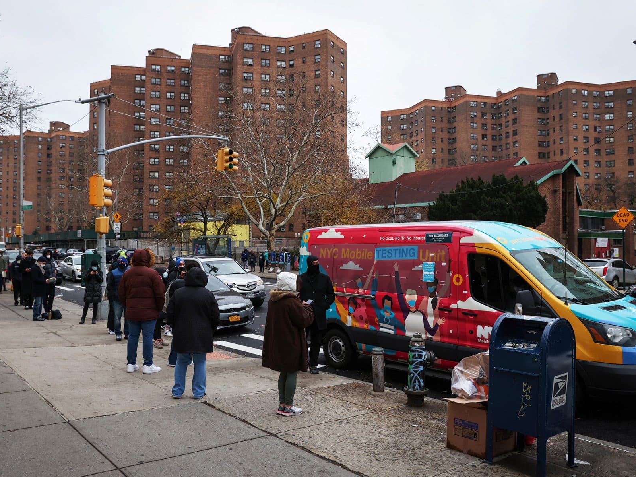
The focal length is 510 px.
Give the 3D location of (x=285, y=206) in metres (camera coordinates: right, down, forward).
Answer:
(-2.45, -2.35, 37.82)

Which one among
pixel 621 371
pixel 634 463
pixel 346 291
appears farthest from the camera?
pixel 346 291

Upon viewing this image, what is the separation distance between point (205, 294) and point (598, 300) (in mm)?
4898

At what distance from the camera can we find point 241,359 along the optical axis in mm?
9630

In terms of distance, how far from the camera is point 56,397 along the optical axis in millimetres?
6331

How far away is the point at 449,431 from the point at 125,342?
831cm

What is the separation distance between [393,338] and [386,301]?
576 mm

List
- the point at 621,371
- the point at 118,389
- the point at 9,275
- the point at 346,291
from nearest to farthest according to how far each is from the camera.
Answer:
the point at 621,371, the point at 118,389, the point at 346,291, the point at 9,275

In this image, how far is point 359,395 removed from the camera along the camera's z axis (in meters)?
6.83

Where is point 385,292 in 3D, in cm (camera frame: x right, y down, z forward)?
(105, 84, 796)

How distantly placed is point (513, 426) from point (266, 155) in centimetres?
3611

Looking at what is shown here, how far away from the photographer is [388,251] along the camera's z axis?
7.96 metres

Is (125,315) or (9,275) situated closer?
(125,315)

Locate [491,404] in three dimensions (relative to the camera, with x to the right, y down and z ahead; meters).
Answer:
(1.51, 1.44, 4.46)

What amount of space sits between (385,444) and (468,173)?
50987 mm

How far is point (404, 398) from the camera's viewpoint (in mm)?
6711

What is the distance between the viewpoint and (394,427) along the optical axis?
550cm

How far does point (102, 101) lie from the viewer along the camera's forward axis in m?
16.0

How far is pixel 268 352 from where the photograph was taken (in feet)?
19.0

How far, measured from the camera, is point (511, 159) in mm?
52371

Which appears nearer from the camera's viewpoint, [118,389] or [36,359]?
[118,389]

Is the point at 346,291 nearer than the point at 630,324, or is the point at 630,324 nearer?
the point at 630,324

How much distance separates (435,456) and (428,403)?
6.25 ft
